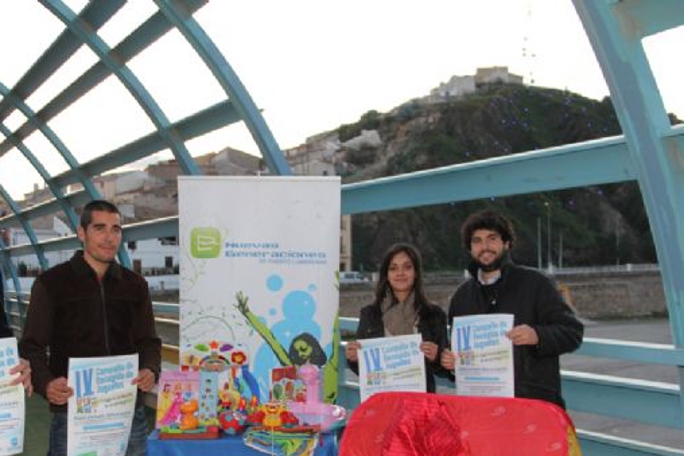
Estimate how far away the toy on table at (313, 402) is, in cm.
332.4
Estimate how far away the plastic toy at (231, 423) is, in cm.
329.3
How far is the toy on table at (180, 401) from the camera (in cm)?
332.8
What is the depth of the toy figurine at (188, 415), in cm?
327.9
